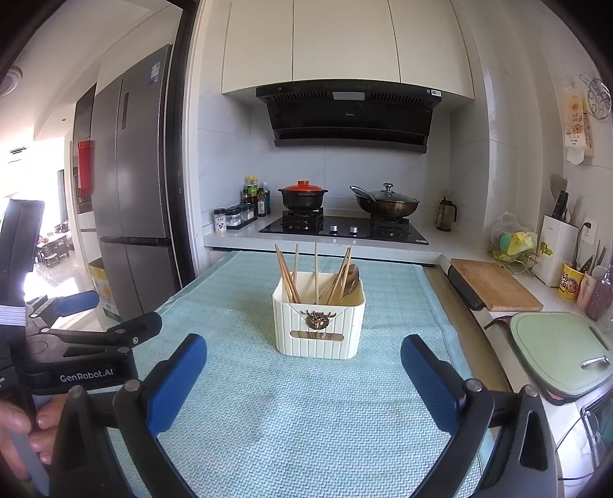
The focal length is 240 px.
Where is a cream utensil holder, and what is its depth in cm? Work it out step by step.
Location: (313, 331)
Edge pixels: (273, 310), (362, 320)
Size in pixels = sqrt((362 - 273)^2 + (320 - 310)^2) = 90 px
Physical size: about 15.6 cm
Depth = focal length * physical size / size in pixels = 240 * 15.6 / 90 = 41.6 cm
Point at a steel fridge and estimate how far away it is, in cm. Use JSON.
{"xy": [128, 196], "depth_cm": 98.4}
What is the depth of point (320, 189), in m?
1.139
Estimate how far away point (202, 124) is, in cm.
86.2
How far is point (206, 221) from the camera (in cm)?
103.0
